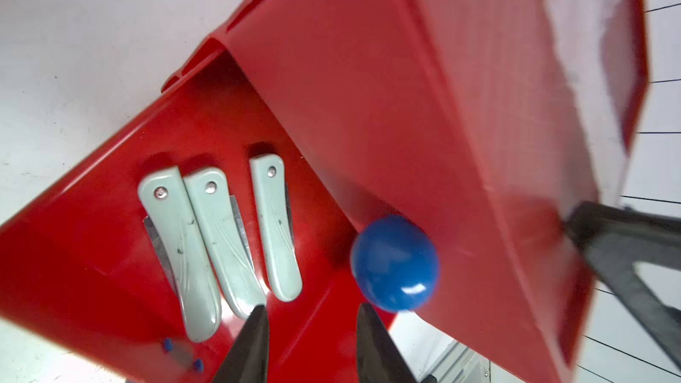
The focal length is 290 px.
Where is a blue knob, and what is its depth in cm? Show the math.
Position in the image: (394, 263)
Endpoints: (364, 296), (425, 234)
Size in the image = √((425 − 364)² + (296 − 234)²) = 87 px
Physical size ≈ 2.9 cm
Distance = focal length × physical size / size in the image = 290 × 2.9 / 87 = 9.7 cm
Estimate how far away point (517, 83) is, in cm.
7.8
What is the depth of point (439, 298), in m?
0.13
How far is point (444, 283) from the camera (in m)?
0.12
